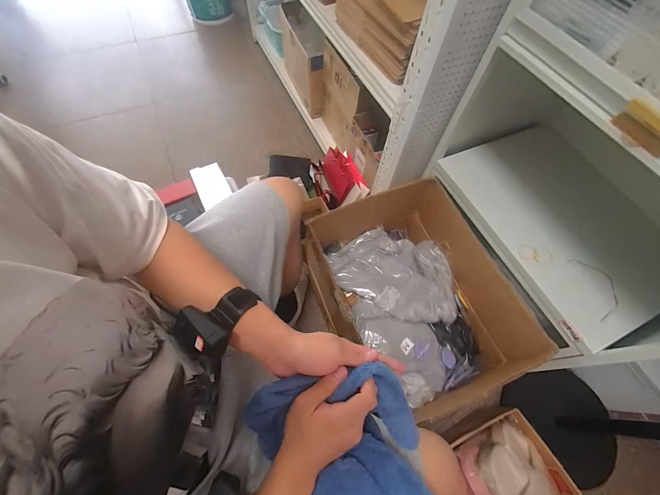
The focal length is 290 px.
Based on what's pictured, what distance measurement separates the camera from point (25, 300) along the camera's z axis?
185 mm

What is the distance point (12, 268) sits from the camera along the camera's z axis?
0.591 ft

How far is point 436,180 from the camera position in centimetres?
82.4

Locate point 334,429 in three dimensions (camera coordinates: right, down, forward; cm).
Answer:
(0.5, 20.5, 32.7)

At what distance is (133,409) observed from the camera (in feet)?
0.79

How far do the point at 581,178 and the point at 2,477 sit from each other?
1131 mm

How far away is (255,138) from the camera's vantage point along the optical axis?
1.51 metres

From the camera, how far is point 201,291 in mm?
374

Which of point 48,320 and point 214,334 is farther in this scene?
point 214,334

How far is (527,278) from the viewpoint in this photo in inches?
26.43

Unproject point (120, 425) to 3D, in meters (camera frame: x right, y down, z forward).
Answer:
(-0.164, 0.139, 0.226)

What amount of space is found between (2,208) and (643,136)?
27.30 inches

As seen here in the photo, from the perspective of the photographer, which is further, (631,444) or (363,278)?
(631,444)

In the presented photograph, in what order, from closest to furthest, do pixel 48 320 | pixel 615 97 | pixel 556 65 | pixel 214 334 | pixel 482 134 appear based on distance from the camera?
pixel 48 320
pixel 214 334
pixel 615 97
pixel 556 65
pixel 482 134

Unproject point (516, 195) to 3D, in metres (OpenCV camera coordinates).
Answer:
(0.549, -0.154, 0.855)

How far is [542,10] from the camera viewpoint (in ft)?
1.50

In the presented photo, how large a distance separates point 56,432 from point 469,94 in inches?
33.46

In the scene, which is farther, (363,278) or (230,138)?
(230,138)

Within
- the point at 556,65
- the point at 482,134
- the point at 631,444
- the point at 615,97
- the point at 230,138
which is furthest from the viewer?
the point at 230,138

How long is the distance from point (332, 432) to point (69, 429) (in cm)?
23.8

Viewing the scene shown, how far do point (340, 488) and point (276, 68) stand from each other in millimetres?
1933

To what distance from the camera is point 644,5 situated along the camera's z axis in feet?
1.40

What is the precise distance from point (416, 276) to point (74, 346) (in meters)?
0.83
